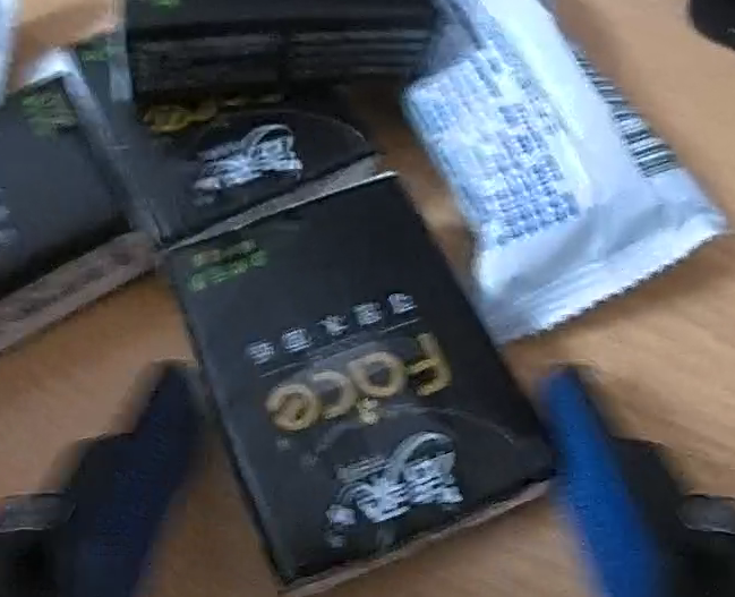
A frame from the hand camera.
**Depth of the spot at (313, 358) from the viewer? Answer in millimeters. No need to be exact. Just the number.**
110

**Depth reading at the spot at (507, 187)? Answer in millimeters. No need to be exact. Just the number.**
125

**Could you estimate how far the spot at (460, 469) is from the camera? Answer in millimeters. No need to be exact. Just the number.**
102

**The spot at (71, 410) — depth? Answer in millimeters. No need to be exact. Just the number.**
127

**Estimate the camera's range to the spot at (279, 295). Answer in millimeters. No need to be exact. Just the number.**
116

